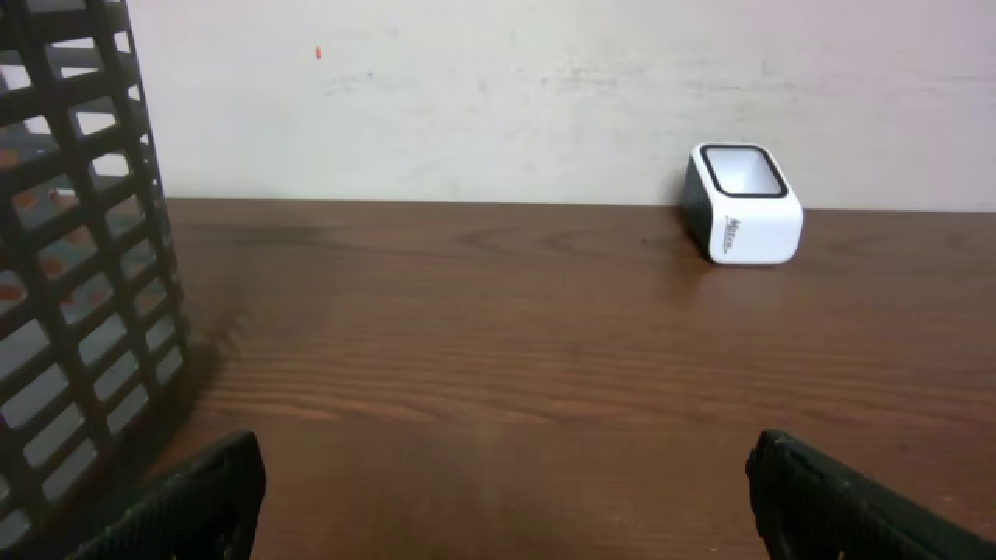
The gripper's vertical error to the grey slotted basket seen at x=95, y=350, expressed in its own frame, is 62 mm down.
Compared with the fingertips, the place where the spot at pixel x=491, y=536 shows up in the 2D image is lower.
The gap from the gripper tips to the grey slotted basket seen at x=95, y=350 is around 238 mm.
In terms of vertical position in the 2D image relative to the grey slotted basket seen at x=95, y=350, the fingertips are further down.
